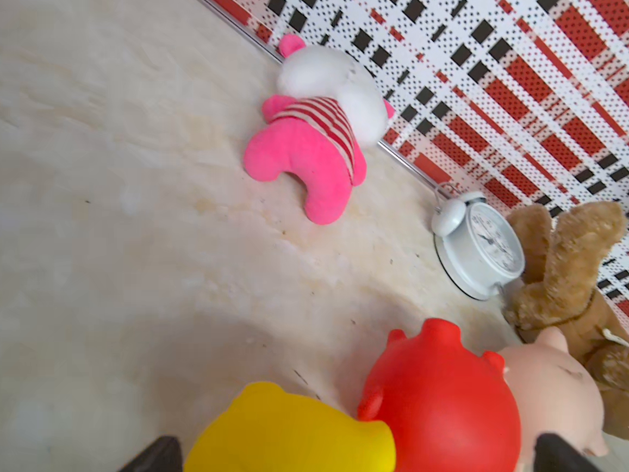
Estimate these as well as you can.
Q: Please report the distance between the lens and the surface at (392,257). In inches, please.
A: Roughly 16.0 inches.
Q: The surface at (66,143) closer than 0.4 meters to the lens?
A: Yes.
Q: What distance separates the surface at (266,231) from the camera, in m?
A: Roughly 0.335 meters.
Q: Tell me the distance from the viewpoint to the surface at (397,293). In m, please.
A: Roughly 0.382 meters.
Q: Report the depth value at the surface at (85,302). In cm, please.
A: Roughly 24.1 centimeters.
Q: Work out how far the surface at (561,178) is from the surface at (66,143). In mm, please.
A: Roughly 609 millimeters.
